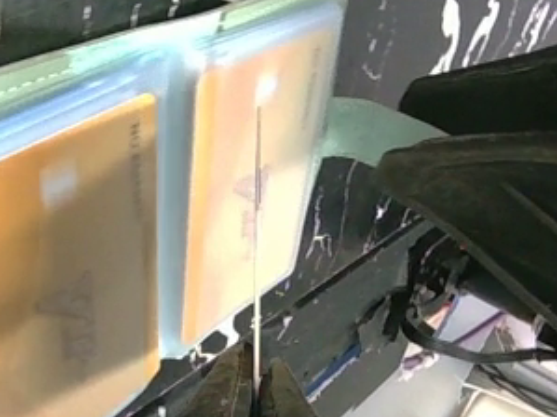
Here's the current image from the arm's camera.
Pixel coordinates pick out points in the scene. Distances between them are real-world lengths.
how far apart pixel (371, 144) and pixel (15, 131)
Use a full sentence.
Between pixel (371, 144) and pixel (15, 131), the distance is 0.135 meters.
Would you say pixel (379, 196) or pixel (15, 131) is farther from the camera? Use a full sentence.
Of pixel (379, 196) and pixel (15, 131), the more remote from the camera is pixel (379, 196).
Let me know the depth of pixel (485, 250). Use a full sentence.
The range from the camera to pixel (485, 250) is 0.209 meters.
Which one is deeper in the image, pixel (481, 209) or pixel (371, 144)? Use a full sentence.
Given pixel (371, 144) and pixel (481, 209), the farther one from the lens is pixel (371, 144).
Tell me if pixel (462, 77) is beyond 0.46 meters from the camera.
no
